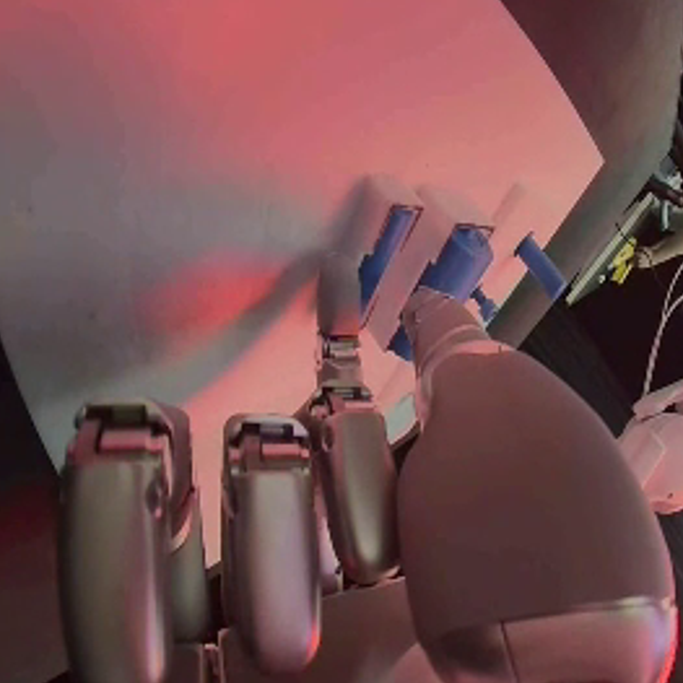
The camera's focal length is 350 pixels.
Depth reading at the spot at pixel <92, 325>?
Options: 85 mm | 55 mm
85 mm
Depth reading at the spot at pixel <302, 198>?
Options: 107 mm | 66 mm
107 mm
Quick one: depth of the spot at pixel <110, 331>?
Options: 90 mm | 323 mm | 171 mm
90 mm
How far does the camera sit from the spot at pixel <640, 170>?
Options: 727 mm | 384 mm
384 mm
